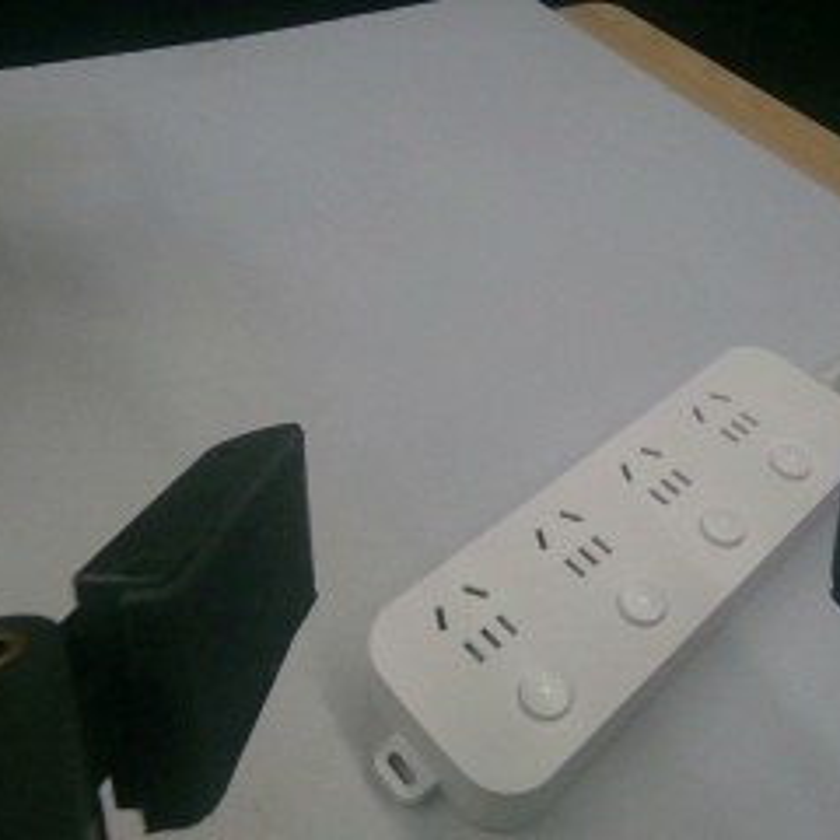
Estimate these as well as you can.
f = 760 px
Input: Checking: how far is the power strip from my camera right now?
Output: around 8.7 inches
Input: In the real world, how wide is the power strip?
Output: around 2.6 inches
